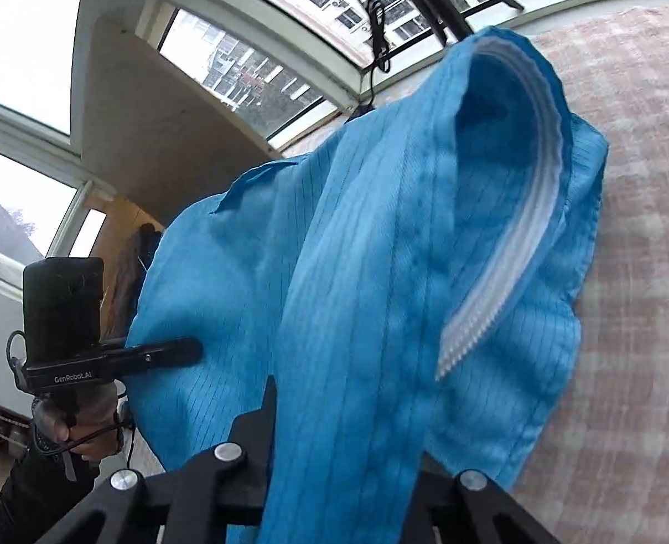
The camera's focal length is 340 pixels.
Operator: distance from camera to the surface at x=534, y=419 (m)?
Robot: 0.141
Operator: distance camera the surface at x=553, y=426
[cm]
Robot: 15.1
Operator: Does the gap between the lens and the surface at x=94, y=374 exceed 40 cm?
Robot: no
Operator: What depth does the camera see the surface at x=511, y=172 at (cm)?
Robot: 13.2
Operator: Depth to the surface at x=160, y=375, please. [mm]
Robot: 188
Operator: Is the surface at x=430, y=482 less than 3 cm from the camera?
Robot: no
